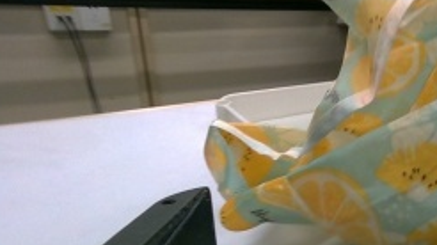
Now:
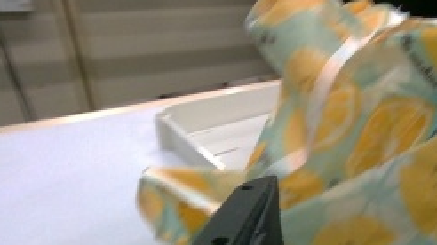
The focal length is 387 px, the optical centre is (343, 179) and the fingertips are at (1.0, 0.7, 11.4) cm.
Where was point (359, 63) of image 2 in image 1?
[424, 20]
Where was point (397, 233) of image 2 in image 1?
out of view
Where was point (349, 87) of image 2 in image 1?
[414, 44]
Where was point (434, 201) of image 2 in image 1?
out of view
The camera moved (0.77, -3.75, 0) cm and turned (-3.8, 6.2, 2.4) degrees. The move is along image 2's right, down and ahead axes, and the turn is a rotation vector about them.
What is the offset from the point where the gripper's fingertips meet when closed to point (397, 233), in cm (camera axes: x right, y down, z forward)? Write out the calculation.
Same point in image 1: out of view, so can't triangulate
Depth by eye ≈ 14.1 cm
Right of the camera = (x - centre x) × depth / focal length = (397 - 343) × 14.1 / 387 = 2.0 cm
Down from the camera = (y - centre y) × depth / focal length = (233 - 179) × 14.1 / 387 = 2.0 cm
From the fingertips = (right, down, depth) - fingertips = (2.0, 2.0, 14.1) - (1.0, 0.7, 11.4) = (1.0, 1.3, 2.7) cm
If I closed now, would that point be between the fingertips? no
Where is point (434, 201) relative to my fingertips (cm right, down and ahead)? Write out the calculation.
Same point in image 1: out of view, so can't triangulate
Depth by eye ≈ 13.7 cm
Right of the camera = (x - centre x) × depth / focal length = (434 - 343) × 13.7 / 387 = 3.2 cm
Down from the camera = (y - centre y) × depth / focal length = (201 - 179) × 13.7 / 387 = 0.8 cm
From the fingertips = (right, down, depth) - fingertips = (3.2, 0.8, 13.7) - (1.0, 0.7, 11.4) = (2.2, 0.1, 2.3) cm
If I closed now, would that point be between the fingertips? no
